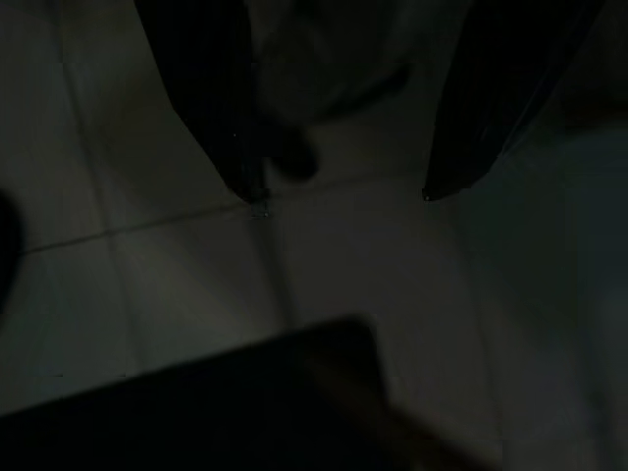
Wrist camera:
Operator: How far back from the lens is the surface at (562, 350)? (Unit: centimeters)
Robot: Along the camera's viewing axis, the surface at (562, 350) is 82.2cm out.
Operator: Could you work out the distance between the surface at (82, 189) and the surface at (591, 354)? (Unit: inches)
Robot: As the crow flies, the surface at (82, 189) to the surface at (591, 354) is 40.5in.
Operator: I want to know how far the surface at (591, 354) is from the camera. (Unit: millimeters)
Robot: The camera is separated from the surface at (591, 354) by 830mm.
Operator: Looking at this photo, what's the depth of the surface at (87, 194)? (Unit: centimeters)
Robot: The surface at (87, 194) lies at roughly 58.6cm from the camera.
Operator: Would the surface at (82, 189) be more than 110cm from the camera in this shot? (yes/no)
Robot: no
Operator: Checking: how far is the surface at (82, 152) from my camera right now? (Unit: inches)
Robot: The surface at (82, 152) appears at a camera distance of 22.9in.
